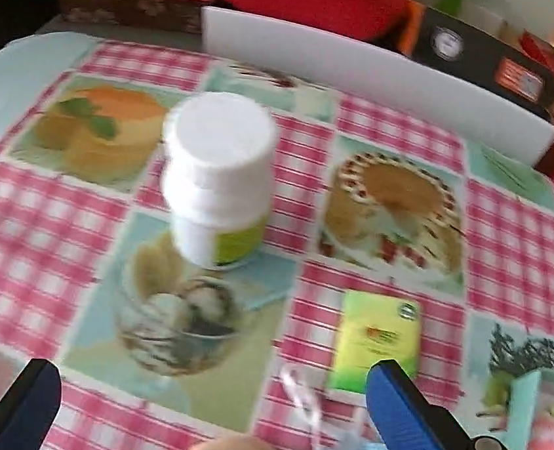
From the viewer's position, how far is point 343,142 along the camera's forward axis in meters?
0.323

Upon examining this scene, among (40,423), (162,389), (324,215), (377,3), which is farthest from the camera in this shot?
(377,3)

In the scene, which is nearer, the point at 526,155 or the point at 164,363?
the point at 164,363

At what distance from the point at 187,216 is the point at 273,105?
0.173 meters

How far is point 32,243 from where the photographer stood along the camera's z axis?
0.761 feet

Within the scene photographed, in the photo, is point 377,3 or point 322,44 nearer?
point 377,3

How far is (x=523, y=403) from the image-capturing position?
204 mm

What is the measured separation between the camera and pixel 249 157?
17.0 centimetres

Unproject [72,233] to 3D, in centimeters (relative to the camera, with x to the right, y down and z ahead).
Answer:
(-13.5, 0.4, 24.3)

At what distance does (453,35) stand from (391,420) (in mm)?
370

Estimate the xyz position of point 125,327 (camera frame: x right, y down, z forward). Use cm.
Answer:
(-8.7, 5.9, 21.7)

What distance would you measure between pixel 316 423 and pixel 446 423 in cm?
13.9

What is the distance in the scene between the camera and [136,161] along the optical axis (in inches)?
11.12

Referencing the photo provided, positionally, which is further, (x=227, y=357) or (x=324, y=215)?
(x=324, y=215)

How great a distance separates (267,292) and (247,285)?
0.044ft

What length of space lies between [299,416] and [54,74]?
0.360 m

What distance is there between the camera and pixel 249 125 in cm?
17.9

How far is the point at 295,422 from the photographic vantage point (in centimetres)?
20.3

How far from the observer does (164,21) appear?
0.518m

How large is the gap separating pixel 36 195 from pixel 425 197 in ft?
0.971

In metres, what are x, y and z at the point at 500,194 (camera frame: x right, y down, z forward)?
(0.204, -0.030, 0.324)

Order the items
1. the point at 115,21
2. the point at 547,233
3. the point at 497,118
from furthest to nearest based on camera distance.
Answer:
the point at 115,21, the point at 497,118, the point at 547,233

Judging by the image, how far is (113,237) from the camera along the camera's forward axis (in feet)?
0.812
